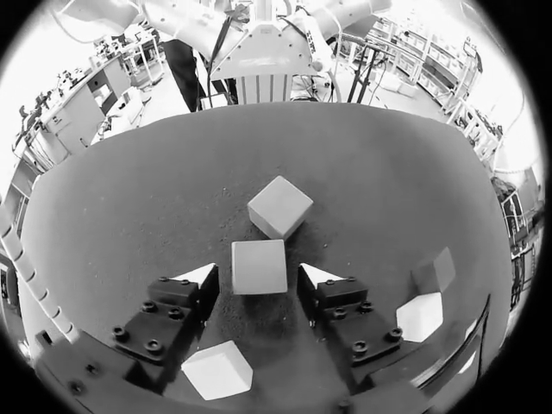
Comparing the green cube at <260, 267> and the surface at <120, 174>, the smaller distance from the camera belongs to the green cube at <260, 267>.
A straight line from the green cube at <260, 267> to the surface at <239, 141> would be 5.1 inches long.
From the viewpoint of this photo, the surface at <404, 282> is 4.3 inches away.
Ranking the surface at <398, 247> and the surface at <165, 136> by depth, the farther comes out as the surface at <165, 136>.
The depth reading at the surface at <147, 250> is 4.9 inches.
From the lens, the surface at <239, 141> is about 7.0 inches away.
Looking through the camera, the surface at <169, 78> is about 74.4 inches away.
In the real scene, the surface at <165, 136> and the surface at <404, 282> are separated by 11.4 inches, point to point.
